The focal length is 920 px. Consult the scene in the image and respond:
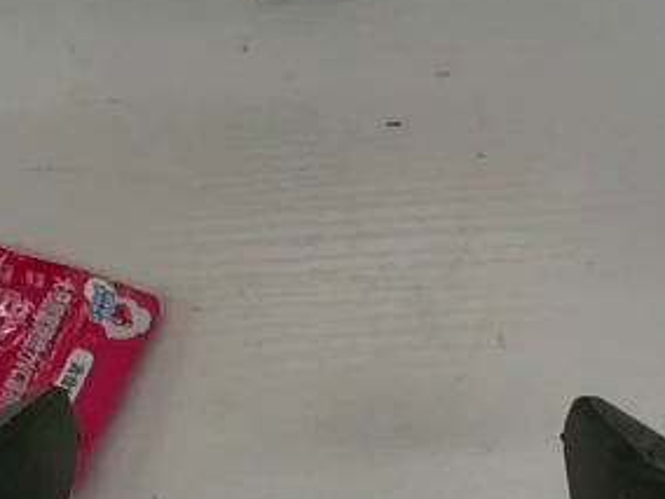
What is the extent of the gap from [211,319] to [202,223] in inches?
1.15

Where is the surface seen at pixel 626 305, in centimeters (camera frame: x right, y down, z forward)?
(8.9, 1.7, 27.4)

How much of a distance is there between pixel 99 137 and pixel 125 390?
0.255 feet

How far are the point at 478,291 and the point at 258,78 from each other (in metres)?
0.093

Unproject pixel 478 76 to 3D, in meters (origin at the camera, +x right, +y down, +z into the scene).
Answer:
(0.045, -0.053, 0.284)

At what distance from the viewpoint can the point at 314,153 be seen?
283 millimetres

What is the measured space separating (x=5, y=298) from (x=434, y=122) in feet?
0.451

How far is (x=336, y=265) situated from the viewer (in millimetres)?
279

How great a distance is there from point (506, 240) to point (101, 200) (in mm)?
124

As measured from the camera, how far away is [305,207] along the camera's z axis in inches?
11.06

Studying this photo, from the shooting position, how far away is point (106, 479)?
0.274 meters

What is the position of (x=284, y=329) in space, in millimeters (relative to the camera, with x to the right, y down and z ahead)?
(-14, 24, 277)

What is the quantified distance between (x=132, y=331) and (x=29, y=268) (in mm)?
37

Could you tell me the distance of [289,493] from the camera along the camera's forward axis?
27.1cm

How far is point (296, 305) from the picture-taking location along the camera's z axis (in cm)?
27.8

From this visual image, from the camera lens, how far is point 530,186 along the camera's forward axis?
279mm

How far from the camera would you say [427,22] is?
28.6 centimetres

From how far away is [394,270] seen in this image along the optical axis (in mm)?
278
